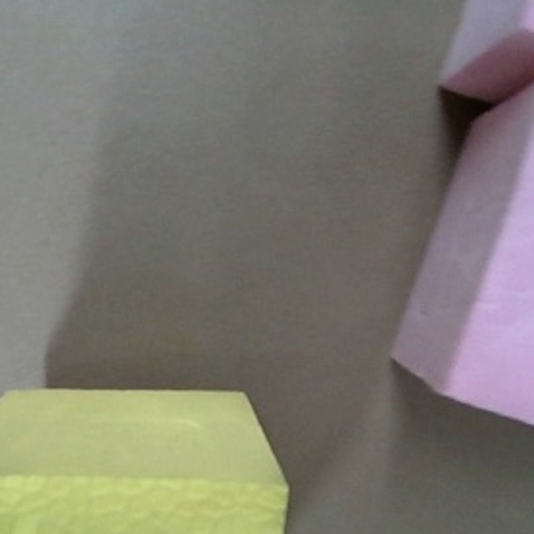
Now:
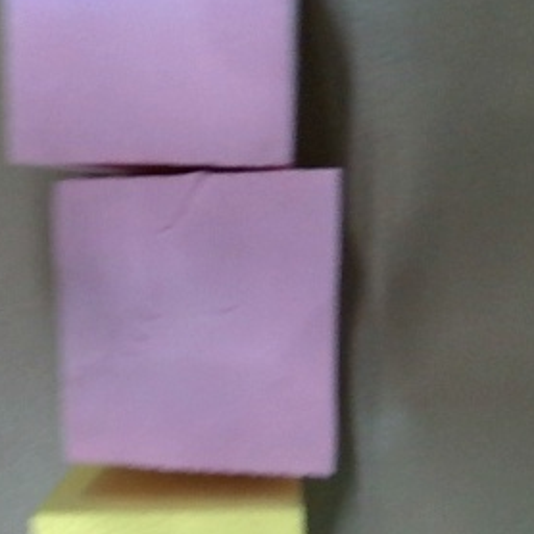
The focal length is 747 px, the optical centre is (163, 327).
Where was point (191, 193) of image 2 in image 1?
out of view
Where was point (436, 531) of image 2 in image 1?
out of view
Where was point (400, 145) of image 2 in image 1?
out of view
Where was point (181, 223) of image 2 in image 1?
out of view
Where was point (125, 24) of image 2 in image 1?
out of view
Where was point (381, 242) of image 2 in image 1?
out of view
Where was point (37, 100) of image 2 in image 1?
out of view
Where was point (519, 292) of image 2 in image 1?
out of view
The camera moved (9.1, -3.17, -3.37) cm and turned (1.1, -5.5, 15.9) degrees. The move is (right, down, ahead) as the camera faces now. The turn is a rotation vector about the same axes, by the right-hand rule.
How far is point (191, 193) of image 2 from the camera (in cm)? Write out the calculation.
Match in image 1: out of view, so can't triangulate
Depth ≈ 15.4 cm
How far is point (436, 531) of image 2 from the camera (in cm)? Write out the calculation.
Match in image 1: out of view, so can't triangulate
Depth ≈ 21.8 cm
